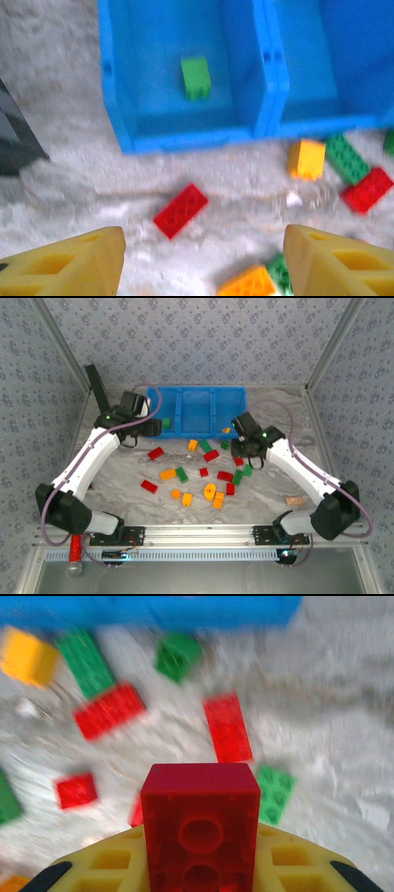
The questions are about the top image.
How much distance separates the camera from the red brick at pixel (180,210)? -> 0.282 meters.
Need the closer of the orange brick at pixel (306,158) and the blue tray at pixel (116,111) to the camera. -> The blue tray.
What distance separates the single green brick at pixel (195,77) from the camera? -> 0.291 meters.
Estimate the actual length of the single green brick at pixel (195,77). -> 0.050 meters.
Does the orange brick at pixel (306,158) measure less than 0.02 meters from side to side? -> No.
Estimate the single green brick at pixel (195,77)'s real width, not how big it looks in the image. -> 0.032 meters.
